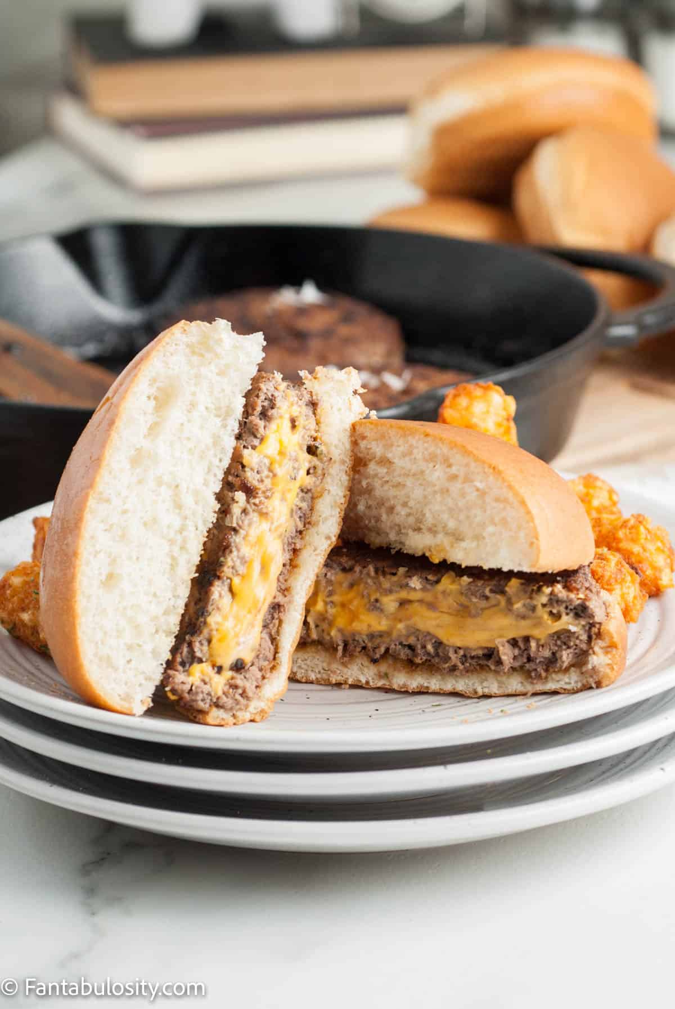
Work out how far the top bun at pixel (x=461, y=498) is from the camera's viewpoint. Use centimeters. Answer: 50.6
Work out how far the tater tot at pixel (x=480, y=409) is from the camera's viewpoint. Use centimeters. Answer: 55.9
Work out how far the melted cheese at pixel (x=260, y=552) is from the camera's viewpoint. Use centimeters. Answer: 50.8
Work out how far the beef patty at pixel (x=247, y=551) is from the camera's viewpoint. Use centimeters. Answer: 50.4
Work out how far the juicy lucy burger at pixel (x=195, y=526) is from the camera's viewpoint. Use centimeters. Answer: 50.0
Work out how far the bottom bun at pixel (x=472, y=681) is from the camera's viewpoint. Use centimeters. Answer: 51.0
